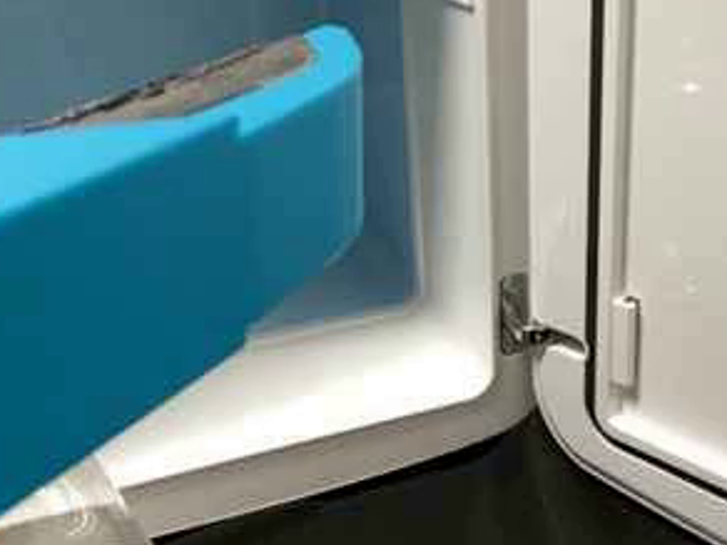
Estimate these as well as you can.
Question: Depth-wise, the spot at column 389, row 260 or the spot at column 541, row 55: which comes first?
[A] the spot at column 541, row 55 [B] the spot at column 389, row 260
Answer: A

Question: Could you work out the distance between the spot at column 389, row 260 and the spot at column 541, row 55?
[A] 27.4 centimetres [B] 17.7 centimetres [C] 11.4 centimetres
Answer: B

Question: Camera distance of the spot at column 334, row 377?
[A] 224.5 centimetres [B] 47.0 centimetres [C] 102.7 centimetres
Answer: B

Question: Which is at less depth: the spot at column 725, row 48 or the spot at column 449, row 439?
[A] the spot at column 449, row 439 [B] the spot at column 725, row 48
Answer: B

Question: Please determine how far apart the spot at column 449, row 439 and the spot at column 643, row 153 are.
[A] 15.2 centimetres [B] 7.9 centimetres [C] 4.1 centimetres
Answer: A

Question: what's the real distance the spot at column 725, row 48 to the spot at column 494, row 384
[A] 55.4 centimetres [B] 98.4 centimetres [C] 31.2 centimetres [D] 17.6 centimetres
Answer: D

